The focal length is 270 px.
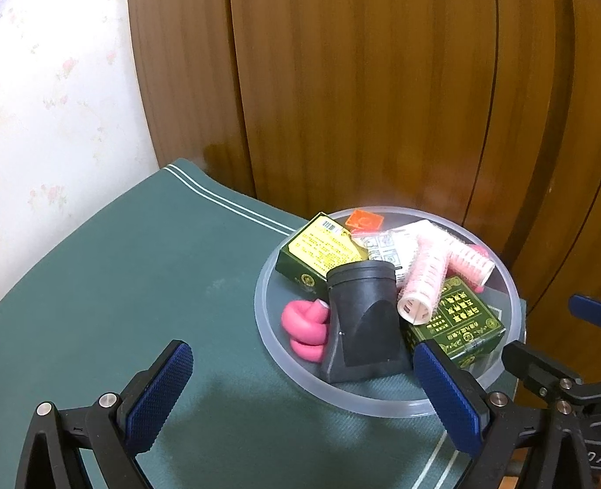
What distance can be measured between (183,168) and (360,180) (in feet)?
1.034

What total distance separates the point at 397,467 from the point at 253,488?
3.95 inches

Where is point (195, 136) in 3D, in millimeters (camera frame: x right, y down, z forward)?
(-213, -223, 495)

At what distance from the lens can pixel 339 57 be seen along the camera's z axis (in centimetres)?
24.8

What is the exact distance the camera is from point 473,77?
0.180 meters

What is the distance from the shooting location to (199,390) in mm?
188

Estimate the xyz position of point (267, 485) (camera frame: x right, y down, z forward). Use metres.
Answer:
(-0.023, 0.163, 0.130)

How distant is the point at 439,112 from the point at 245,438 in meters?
0.334

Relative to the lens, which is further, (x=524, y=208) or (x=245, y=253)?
(x=245, y=253)

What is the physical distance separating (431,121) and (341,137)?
0.376 feet

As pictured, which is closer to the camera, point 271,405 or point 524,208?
point 271,405

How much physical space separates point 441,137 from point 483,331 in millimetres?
202

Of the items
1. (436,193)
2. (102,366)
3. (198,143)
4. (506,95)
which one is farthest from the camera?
(198,143)

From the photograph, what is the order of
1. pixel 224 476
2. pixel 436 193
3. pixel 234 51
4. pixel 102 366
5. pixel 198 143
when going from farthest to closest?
pixel 198 143, pixel 234 51, pixel 436 193, pixel 102 366, pixel 224 476

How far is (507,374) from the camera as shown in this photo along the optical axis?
13.6 centimetres

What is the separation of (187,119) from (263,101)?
8.93 inches

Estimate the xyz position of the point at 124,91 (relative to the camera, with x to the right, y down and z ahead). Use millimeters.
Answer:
(-452, -400, 510)

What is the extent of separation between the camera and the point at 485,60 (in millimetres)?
160

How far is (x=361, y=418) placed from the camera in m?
0.162

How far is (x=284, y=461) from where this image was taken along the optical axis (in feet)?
0.472

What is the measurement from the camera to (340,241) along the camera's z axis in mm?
219

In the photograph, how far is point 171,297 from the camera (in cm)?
26.5

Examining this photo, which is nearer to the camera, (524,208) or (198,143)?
(524,208)
